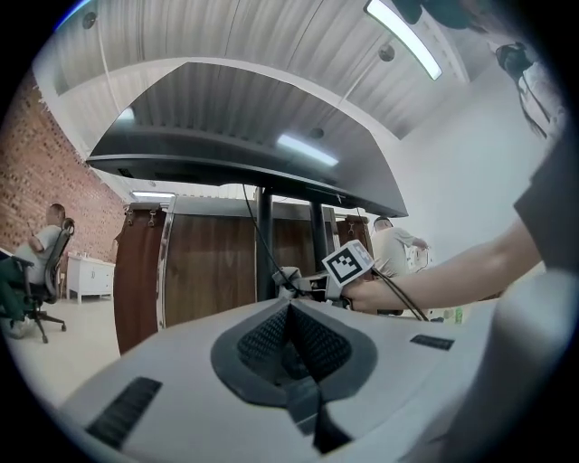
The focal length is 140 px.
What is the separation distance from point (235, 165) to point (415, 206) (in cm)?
271.4

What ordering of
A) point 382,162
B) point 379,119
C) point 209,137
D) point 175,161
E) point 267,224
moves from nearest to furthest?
1. point 175,161
2. point 209,137
3. point 267,224
4. point 382,162
5. point 379,119

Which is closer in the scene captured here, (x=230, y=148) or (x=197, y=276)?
(x=230, y=148)

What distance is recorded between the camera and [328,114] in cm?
59.9

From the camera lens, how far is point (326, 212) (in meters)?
0.688

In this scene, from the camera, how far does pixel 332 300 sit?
0.244 metres

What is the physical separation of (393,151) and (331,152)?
112.99 inches

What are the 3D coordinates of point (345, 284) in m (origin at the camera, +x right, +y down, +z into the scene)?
(0.102, 0.100, 0.231)

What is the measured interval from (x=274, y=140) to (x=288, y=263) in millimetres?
457

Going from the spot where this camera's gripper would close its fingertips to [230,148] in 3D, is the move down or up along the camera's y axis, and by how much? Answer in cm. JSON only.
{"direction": "up", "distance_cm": 25.4}

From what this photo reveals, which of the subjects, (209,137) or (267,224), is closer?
(209,137)

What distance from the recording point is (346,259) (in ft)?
0.778

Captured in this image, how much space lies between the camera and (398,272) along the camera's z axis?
102.4 cm

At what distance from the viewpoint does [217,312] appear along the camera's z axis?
0.435 metres

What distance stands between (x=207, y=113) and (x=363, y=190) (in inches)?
23.29

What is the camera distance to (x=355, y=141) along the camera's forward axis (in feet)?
2.023

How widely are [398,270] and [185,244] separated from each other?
155.5cm

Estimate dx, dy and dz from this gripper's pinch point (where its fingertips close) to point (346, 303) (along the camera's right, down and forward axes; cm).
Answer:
(10.6, 9.2, 12.9)

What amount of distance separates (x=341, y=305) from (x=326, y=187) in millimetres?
308

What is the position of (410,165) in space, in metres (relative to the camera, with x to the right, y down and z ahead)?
(2.184, -1.180, 1.845)

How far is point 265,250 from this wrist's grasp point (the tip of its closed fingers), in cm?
31.3

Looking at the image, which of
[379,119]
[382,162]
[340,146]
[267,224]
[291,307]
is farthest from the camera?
[379,119]

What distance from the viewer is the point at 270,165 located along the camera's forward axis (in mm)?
322

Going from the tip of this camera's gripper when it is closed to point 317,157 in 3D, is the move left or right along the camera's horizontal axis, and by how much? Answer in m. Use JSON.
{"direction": "right", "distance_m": 0.082}

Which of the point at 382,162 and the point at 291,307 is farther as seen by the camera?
the point at 382,162

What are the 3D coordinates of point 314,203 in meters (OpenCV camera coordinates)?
(0.101, -0.107, 0.543)

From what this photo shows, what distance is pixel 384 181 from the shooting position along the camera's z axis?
2.031ft
